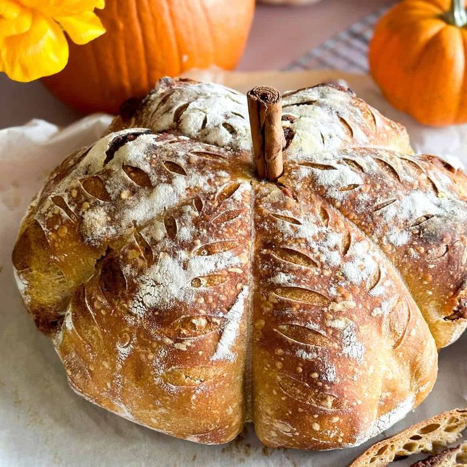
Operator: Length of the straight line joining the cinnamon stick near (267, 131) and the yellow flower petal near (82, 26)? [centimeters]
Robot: 12.0 centimeters
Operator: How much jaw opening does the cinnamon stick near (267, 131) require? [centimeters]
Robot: 1.4 centimeters
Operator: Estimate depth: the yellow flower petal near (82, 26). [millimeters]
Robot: 433 millimeters
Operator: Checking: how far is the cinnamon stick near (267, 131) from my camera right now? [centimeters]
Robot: 38.9 centimeters
